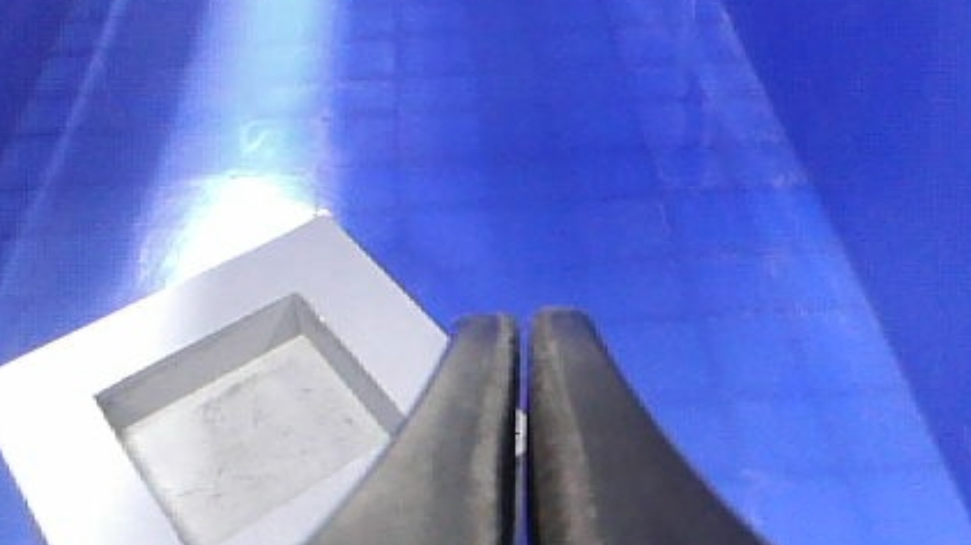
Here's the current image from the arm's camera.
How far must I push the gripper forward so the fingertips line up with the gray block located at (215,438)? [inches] 4.4 in.
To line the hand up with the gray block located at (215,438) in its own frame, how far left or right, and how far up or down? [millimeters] Left 66 mm and down 89 mm.
